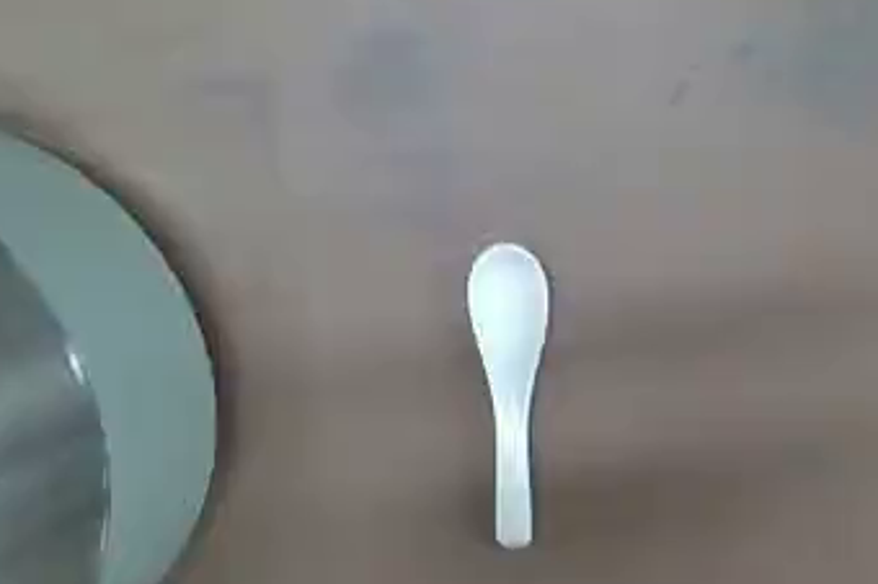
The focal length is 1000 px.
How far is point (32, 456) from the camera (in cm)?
29.8
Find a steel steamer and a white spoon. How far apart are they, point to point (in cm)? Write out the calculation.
Steel steamer: pixel (99, 396), depth ≈ 33.9 cm
White spoon: pixel (512, 396), depth ≈ 46.4 cm
Gap across the image ≈ 13.7 cm
Depth gap = 46.4 − 33.9 = 12.5 cm
Straight-line distance = √(gap across the image² + depth gap²) = √(13.7² + 12.5²) = 18.5 cm
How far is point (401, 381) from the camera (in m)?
0.472
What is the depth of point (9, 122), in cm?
44.5
